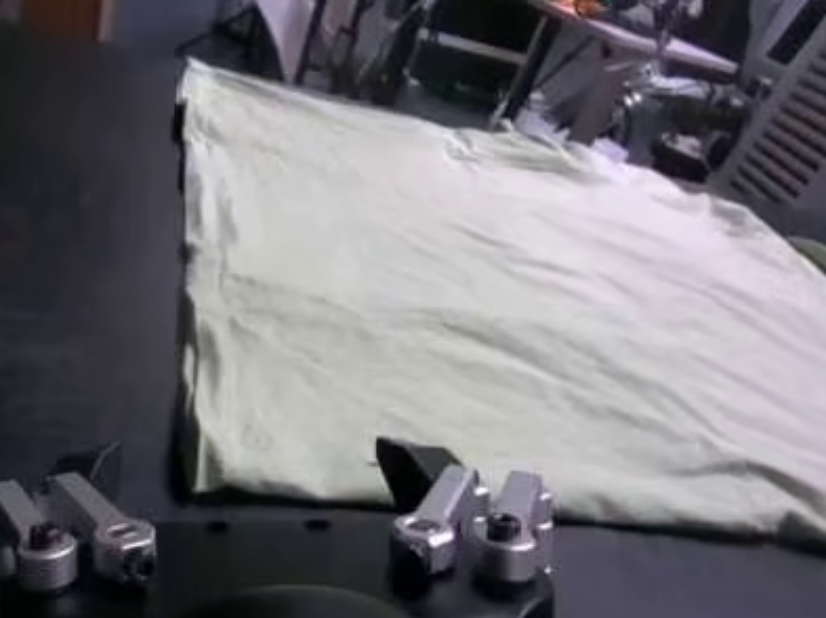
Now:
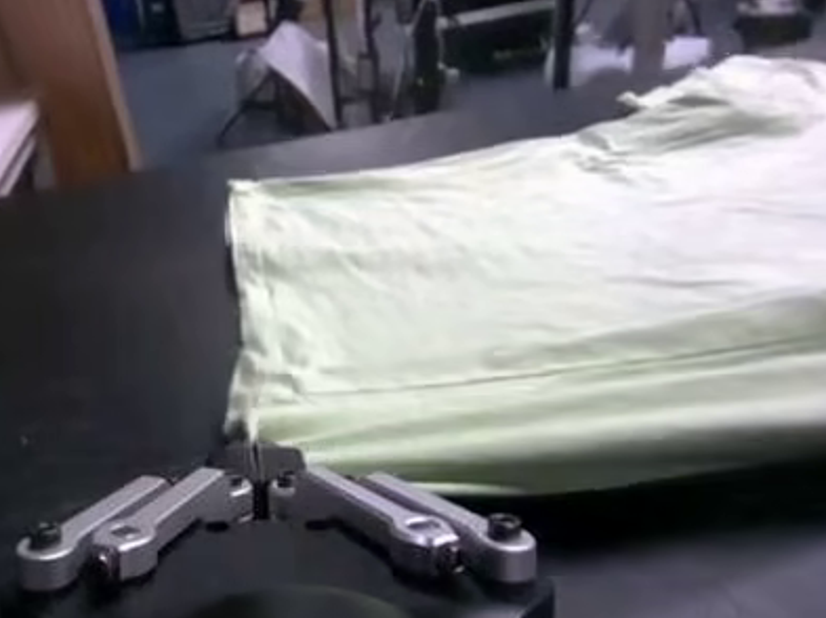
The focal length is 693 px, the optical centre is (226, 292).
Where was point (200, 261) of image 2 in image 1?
[153, 151]
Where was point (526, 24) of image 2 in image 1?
[493, 68]
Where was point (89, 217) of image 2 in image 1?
[58, 68]
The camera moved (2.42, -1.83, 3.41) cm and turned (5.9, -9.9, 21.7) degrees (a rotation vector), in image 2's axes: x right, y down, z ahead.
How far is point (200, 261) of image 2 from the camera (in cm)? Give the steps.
Same point in image 1: (153, 151)
Lens distortion: small
Corrected for the turn = (153, 151) rotated by (-5.9, 9.9, -21.7) degrees = (238, 237)
Disparity in x = 238 − 200 = 38 px
Pixels from centre = 238 − 226 = 12 px
Depth = (focal length × move right − pixels from centre × move ahead) / disparity = (693 × 2.42 − 12 × 3.41) / 38 = (1677.06 − 40.92) / 38 = 1636.14 / 38 = 43.1 cm
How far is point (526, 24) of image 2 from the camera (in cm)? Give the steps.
Same point in image 1: (493, 68)
Lens distortion: small
Corrected for the turn = (493, 68) rotated by (-5.9, 9.9, -21.7) degrees = (530, 22)
Disparity in x = 530 − 526 = 4 px, too small to triangulate
Depth ≈ 371.8 cm
